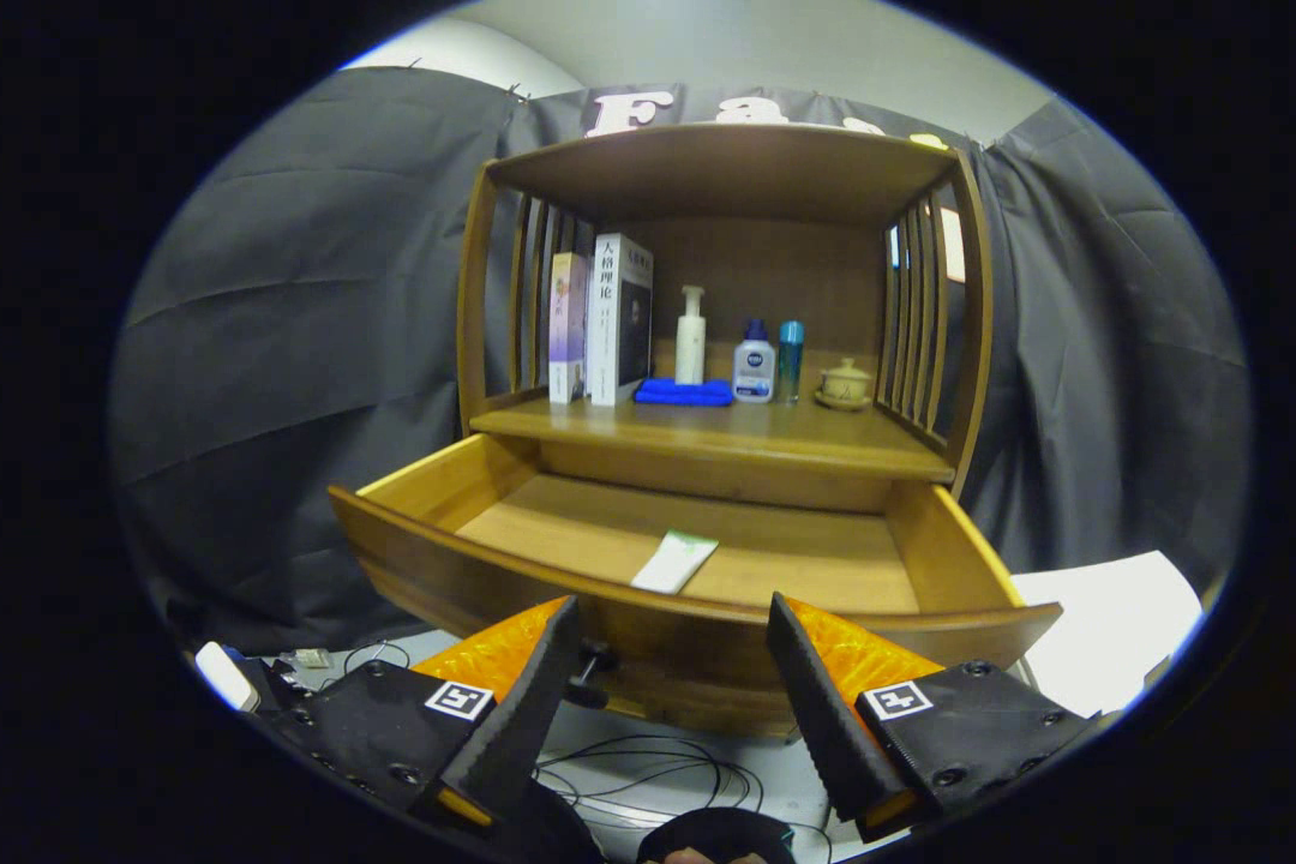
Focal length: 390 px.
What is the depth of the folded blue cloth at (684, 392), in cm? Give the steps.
Real size ~ 13.6 cm
Endpoints: (635, 391), (732, 394)
Apparent size = sqrt((732 - 635)**2 + (394 - 391)**2) = 97 px
Depth = focal length * real size / apparent size = 390 * 13.6 / 97 = 54.7 cm
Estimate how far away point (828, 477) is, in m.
0.448
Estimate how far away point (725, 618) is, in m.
0.146
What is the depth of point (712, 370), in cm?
68.6
